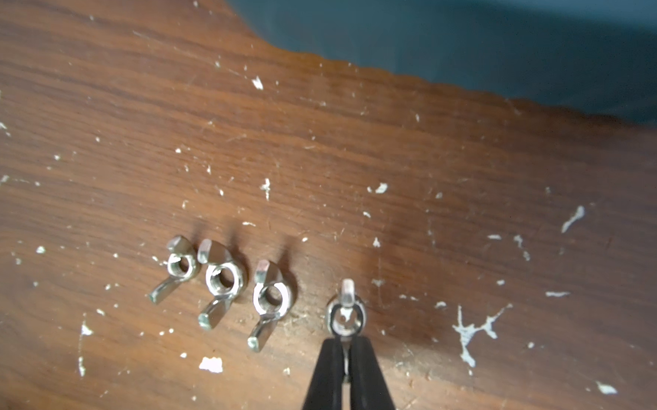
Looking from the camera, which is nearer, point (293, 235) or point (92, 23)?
point (293, 235)

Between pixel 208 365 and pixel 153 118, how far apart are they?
0.13 metres

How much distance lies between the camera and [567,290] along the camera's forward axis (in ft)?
0.35

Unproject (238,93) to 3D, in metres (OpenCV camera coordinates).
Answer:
(-0.048, -0.056, 0.138)

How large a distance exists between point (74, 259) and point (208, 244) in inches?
3.90

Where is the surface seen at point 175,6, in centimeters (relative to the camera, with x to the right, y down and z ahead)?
(-8.7, -10.5, 14.7)

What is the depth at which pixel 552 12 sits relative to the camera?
0.196 feet

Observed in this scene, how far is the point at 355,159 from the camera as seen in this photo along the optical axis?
0.12 meters

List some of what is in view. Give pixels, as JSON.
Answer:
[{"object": "wing nut", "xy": [346, 316]}]

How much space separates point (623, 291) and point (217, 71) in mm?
217

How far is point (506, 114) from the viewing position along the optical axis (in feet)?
0.37

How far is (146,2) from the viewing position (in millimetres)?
151

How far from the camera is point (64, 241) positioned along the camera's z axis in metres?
0.16

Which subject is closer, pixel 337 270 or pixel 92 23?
pixel 337 270

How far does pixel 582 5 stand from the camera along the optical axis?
0.186ft

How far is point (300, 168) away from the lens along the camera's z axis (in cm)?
13.0

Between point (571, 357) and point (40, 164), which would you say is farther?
point (40, 164)
